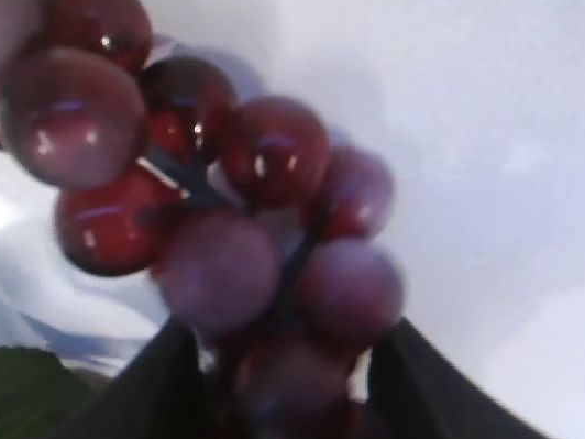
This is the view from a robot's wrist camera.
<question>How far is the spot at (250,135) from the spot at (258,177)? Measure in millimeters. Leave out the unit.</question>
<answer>7</answer>
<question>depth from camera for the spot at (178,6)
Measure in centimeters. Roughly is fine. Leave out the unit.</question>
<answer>9</answer>
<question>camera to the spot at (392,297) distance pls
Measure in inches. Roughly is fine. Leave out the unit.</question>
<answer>4</answer>
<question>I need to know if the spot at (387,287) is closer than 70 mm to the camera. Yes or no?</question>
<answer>no</answer>
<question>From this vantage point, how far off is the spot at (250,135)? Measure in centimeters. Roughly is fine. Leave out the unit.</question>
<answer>8</answer>
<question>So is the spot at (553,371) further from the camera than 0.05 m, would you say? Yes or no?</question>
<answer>yes</answer>
